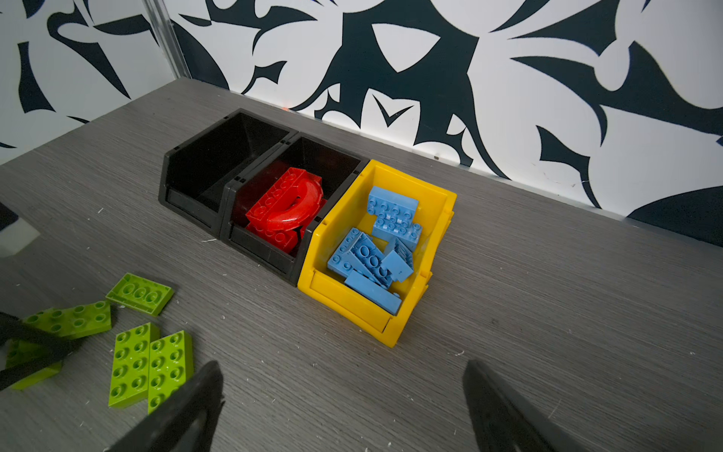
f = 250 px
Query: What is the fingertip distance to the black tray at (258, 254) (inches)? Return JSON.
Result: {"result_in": 9.2}
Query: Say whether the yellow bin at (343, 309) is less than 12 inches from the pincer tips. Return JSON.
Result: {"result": true}
